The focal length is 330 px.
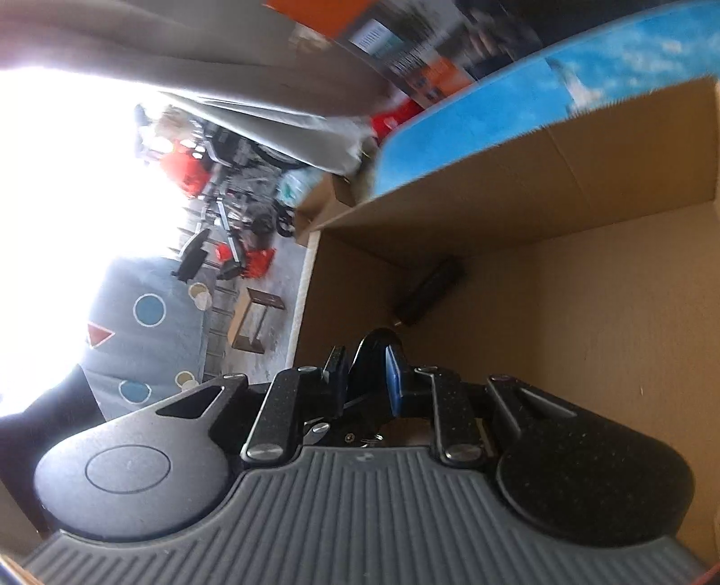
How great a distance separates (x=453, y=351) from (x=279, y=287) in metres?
1.582

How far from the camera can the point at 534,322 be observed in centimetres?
25.5

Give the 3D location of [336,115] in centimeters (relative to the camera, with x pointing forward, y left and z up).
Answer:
(120.9, 10.8, 61.6)

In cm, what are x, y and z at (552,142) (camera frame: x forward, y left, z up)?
(16.6, -11.1, 7.8)

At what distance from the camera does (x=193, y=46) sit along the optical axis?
0.904 meters

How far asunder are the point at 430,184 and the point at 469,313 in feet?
0.447

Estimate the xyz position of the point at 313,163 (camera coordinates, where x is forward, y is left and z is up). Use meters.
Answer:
(1.418, 0.223, 0.490)

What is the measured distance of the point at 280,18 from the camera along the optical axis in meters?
1.101

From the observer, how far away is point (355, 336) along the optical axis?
324 mm

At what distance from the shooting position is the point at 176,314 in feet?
6.642

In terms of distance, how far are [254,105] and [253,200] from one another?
76.5 cm

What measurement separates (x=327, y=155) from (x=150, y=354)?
1697 mm

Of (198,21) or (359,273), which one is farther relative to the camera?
(198,21)

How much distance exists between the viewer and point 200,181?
172.0 cm

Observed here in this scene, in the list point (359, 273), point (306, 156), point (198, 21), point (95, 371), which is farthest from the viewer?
point (95, 371)

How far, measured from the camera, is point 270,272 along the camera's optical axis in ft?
6.408

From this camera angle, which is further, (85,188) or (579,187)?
(85,188)

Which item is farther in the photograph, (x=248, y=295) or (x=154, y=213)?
(x=154, y=213)

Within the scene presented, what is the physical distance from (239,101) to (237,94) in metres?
0.028

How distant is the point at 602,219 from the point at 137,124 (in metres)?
2.451

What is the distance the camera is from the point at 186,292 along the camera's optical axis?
2.093m

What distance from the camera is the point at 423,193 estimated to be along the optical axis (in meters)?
0.247

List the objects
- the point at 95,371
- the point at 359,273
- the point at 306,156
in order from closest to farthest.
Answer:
the point at 359,273
the point at 306,156
the point at 95,371
